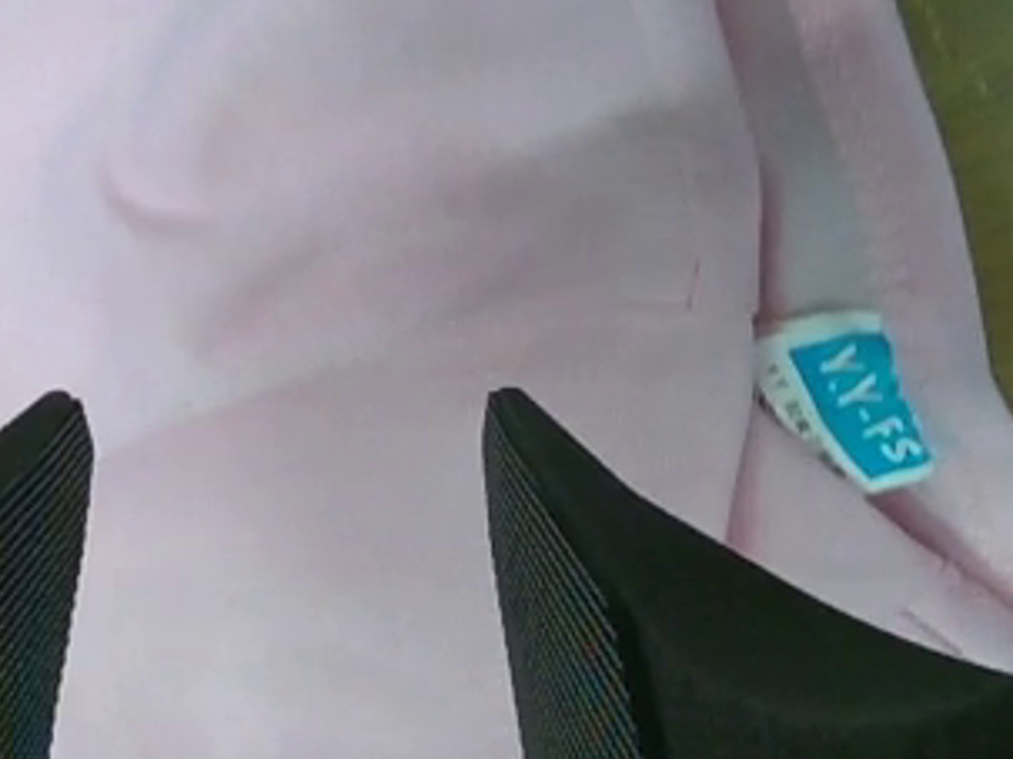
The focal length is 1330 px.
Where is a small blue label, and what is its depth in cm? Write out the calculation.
Location: (850, 382)
Edge pixels: (819, 424), (901, 394)
Size in pixels = sqrt((901 - 819)^2 + (424 - 394)^2) = 87 px
Real size: about 1.1 cm
Depth = focal length * real size / size in pixels = 1330 * 1.1 / 87 = 16.8 cm
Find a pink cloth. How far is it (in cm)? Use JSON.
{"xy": [459, 58], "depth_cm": 17.1}
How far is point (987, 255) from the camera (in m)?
0.16
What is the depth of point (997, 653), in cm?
18.0
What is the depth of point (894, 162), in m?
0.16
